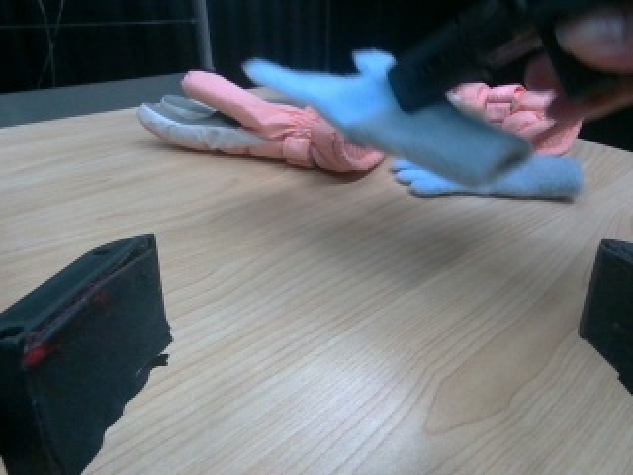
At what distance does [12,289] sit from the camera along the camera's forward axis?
0.692 feet

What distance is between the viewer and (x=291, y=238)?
0.252m

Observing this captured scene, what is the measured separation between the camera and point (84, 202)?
0.290 m

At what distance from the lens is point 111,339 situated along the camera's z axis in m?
0.075

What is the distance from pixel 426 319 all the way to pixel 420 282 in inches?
1.10

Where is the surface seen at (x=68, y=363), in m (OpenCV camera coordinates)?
(-0.037, 0.019, 0.066)

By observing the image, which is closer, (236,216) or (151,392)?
(151,392)

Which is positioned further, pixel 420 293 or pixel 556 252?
pixel 556 252

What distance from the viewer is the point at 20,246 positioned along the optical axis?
0.801ft

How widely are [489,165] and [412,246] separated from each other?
0.231ft

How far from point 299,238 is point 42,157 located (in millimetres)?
252

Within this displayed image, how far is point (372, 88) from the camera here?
20.9cm

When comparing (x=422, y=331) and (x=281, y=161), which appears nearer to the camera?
(x=422, y=331)

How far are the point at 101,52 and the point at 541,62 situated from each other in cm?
158.7

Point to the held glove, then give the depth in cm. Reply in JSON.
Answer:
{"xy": [428, 119], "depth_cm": 19.9}

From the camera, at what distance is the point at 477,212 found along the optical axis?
28.0 centimetres

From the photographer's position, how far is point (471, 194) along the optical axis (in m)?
0.302

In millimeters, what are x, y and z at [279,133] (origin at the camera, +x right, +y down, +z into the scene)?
(-27, -79, 328)
